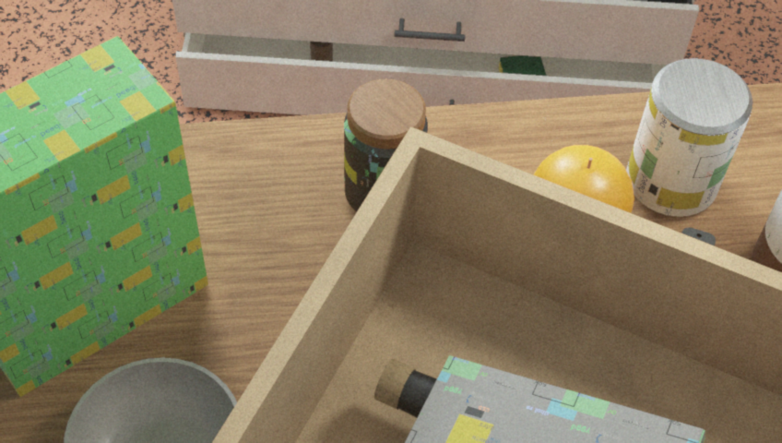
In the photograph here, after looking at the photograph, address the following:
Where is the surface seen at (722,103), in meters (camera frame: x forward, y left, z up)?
(0.874, -0.242, 0.086)

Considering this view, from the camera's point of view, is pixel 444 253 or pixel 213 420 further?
pixel 444 253

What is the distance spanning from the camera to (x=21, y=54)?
2.064m

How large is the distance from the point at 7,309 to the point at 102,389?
0.092 metres

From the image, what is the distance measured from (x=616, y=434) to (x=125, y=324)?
0.360m

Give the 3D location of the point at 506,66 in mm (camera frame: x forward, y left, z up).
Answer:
(2017, -195, 260)

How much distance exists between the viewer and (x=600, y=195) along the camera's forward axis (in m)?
0.876

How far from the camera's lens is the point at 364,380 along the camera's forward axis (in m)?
0.856

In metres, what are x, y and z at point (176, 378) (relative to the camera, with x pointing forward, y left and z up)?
(0.833, 0.149, -0.109)

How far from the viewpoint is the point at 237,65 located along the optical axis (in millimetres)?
1894

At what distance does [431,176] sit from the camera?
85.1cm

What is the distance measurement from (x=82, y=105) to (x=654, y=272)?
392mm

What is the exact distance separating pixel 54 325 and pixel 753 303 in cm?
46.8

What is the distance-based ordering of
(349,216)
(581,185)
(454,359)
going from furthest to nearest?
(349,216) → (581,185) → (454,359)

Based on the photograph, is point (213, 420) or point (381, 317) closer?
point (213, 420)

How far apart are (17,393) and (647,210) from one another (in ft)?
1.631

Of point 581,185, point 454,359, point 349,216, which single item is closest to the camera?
point 454,359

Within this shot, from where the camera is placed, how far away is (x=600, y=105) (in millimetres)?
1016

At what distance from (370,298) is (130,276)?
17.1 centimetres

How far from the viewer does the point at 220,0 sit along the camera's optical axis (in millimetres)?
1826

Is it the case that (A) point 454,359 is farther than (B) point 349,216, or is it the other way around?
(B) point 349,216

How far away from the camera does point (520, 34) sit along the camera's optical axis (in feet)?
6.050

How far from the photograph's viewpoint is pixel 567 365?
868 mm
